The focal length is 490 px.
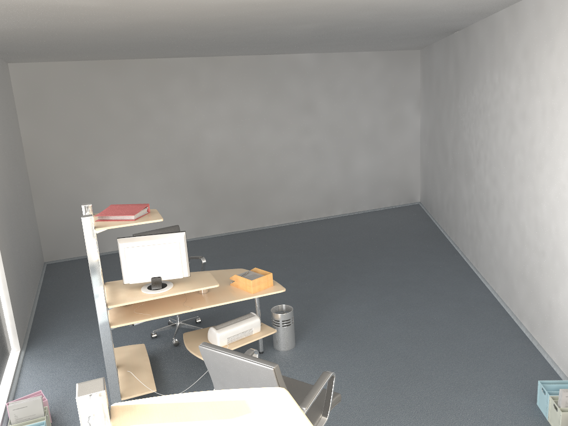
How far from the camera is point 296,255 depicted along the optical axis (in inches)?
285

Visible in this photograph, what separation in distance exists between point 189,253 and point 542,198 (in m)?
5.14

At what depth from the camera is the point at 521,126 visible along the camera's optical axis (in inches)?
179

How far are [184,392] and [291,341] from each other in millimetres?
1072

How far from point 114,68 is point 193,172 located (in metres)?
2.00

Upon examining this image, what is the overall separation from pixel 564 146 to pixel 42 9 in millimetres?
3945

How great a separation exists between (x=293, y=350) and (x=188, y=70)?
16.8 ft

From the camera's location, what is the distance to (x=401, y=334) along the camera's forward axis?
4.72 meters

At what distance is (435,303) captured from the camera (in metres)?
5.35

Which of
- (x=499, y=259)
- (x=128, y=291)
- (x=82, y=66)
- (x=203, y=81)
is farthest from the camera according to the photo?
(x=203, y=81)

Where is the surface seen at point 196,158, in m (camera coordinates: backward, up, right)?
(-8.18, 0.91, -1.46)

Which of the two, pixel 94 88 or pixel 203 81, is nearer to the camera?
pixel 94 88

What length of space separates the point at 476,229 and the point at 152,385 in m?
4.25

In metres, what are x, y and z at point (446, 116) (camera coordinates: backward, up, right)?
(-7.44, 1.46, 2.46)

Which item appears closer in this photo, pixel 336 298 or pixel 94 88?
pixel 336 298

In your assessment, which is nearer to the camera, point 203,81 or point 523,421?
point 523,421

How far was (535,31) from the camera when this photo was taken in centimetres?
415

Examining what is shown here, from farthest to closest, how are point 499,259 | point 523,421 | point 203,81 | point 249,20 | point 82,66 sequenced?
point 203,81 → point 82,66 → point 499,259 → point 249,20 → point 523,421

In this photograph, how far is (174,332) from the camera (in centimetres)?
506

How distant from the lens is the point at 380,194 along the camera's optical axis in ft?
31.7

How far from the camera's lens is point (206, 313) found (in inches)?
216

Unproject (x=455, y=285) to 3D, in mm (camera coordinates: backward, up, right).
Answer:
(-5795, -853, 2016)

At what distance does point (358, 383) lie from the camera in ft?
13.0
